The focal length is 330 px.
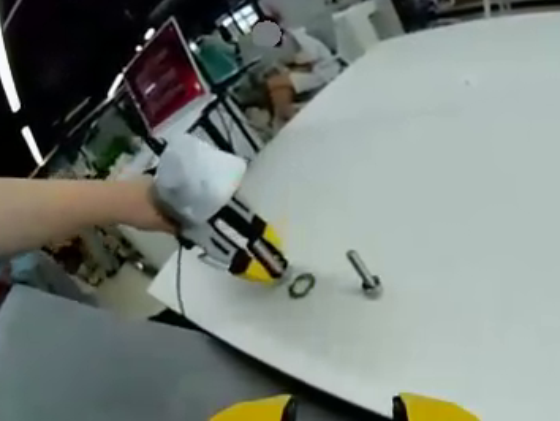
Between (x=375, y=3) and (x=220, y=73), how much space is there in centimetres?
259.7

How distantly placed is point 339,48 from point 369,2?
856 millimetres

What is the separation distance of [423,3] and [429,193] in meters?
4.412

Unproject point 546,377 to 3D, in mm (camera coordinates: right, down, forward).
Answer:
(188, 116, 160)

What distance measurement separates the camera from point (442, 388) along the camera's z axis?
0.681 feet

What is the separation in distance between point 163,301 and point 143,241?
6.728 feet

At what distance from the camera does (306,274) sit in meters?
0.404

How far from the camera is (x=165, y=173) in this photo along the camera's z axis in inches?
11.00

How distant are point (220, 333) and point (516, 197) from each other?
1.299 feet

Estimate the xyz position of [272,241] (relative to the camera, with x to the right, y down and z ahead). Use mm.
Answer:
(-9, 38, 416)

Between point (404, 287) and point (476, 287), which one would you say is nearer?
point (476, 287)

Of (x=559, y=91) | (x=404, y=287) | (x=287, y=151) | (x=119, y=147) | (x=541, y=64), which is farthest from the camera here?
(x=119, y=147)

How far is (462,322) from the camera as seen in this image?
0.240 m

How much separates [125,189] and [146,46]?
2.350 ft

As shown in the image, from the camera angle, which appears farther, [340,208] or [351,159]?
[351,159]

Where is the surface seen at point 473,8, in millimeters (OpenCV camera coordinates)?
(2430, -2843, 3350)

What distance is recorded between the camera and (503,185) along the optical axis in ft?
1.047

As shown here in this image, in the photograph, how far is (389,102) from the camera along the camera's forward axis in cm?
66.2

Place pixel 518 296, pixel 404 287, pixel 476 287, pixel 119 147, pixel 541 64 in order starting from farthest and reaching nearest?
pixel 119 147
pixel 541 64
pixel 404 287
pixel 476 287
pixel 518 296

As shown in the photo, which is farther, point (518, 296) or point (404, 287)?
point (404, 287)

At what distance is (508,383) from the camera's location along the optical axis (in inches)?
6.94

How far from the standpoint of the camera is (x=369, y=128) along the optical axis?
2.002 feet

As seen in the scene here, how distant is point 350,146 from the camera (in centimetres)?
59.6
